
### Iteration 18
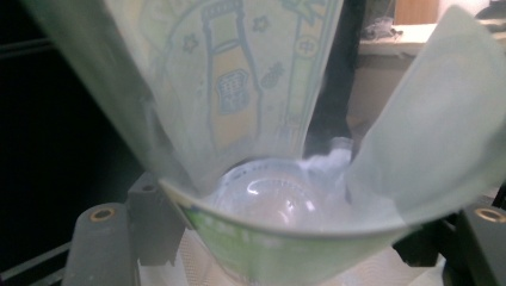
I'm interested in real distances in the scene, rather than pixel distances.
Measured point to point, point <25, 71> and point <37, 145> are 25.6 cm apart.

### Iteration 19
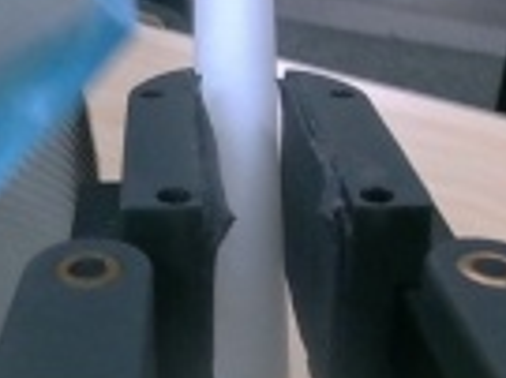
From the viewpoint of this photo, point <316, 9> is 194.9 cm away.
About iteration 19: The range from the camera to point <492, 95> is 164.1 cm.

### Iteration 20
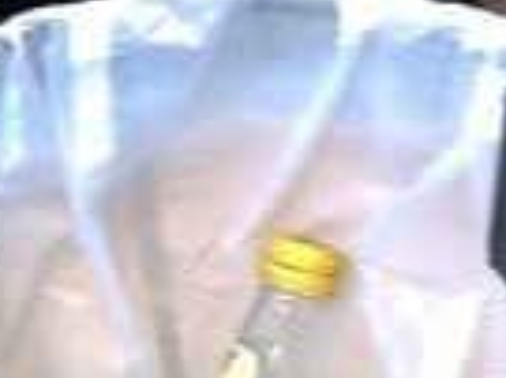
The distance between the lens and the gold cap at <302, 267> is 28.6 cm.
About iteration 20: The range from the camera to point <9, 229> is 26.3 cm.
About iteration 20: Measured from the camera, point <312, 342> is 29.1 cm away.
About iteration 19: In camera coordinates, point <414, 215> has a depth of 7.6 cm.
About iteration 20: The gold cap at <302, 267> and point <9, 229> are 9.9 cm apart.
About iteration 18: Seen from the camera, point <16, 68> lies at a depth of 84.6 cm.
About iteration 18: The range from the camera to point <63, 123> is 95.9 cm.
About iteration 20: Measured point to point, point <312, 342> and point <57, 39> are 13.5 cm apart.
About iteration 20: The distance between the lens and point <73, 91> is 25.0 cm.
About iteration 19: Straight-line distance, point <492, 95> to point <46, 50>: 156.0 cm.
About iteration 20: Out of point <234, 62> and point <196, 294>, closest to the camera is point <234, 62>.
